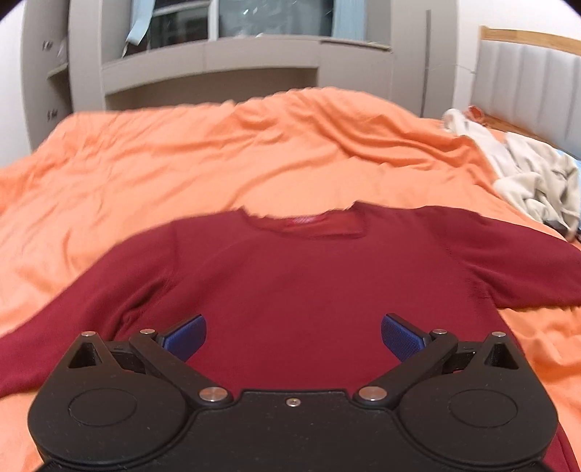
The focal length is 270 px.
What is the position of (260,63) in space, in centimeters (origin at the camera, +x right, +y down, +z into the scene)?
(-20.3, -106.6, 126.9)

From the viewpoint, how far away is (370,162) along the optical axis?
61.6 cm

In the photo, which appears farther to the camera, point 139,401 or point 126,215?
point 126,215

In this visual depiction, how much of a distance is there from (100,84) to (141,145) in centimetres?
112.4

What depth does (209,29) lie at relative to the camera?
1.529 meters

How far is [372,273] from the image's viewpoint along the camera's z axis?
11.39 inches

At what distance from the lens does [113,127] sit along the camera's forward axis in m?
0.781

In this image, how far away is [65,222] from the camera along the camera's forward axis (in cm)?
37.8

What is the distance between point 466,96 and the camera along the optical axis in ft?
4.439

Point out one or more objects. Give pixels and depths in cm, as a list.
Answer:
- orange bedspread [254, 153]: 61.6 cm

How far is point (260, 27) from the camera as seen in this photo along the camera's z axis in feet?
5.536

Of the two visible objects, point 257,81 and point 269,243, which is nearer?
point 269,243

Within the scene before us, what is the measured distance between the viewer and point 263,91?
1.484m

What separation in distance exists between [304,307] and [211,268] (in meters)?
0.112

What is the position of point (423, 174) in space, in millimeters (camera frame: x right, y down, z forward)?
(291, -174, 556)

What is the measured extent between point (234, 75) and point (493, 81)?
4.755ft

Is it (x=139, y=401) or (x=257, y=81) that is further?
(x=257, y=81)

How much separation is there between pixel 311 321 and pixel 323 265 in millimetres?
79
